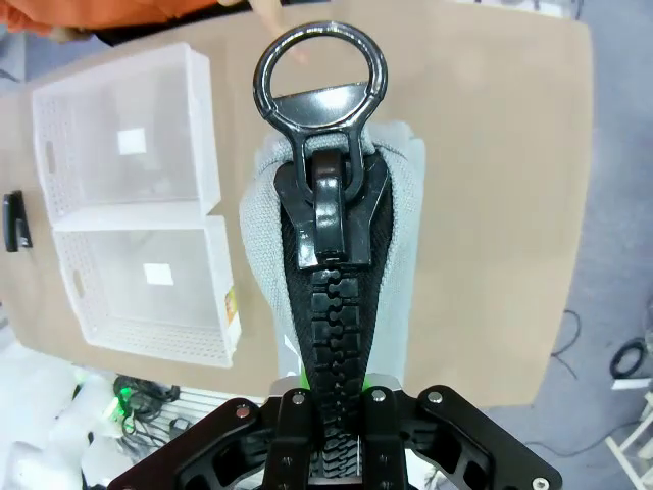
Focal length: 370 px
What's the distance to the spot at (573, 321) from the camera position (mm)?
about 1408 millimetres

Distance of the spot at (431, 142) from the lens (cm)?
about 41.8 centimetres

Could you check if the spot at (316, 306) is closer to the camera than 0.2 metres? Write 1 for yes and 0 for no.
1

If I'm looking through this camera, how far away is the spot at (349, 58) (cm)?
about 39.3 centimetres

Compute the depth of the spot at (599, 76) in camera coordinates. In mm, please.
about 1017 millimetres

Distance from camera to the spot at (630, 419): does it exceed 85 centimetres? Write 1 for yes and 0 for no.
1

